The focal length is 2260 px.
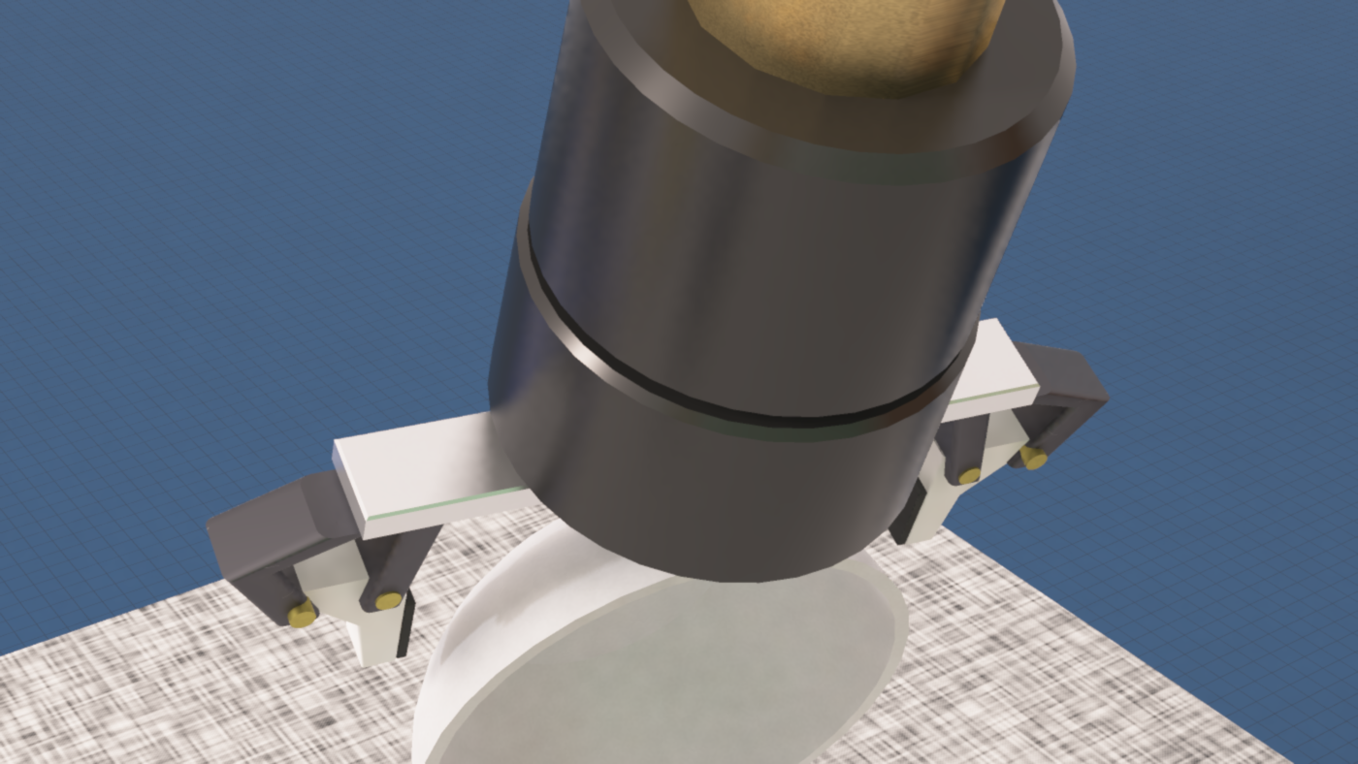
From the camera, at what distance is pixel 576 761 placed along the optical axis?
1.544 feet

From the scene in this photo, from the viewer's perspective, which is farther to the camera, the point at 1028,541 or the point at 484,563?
the point at 1028,541

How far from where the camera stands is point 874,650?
45.3cm

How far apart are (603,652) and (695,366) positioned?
0.501ft

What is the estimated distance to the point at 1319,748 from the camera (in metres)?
1.830

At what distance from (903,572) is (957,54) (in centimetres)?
41.7

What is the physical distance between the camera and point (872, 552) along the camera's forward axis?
2.374 ft

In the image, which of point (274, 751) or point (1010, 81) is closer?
point (1010, 81)

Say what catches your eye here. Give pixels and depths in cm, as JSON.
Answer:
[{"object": "bowl", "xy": [654, 662], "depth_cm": 47.5}]

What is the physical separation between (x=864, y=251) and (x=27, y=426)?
2107 mm

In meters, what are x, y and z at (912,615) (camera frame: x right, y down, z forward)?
(0.072, 0.072, 0.692)

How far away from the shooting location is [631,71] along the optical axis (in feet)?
1.007

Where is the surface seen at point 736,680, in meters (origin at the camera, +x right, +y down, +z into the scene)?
(0.012, 0.063, 0.475)

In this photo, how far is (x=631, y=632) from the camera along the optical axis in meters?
0.470

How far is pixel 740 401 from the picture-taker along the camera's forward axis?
0.335 metres

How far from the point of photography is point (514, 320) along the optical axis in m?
0.360

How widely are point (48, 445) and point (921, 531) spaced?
1946mm

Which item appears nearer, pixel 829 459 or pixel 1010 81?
pixel 1010 81
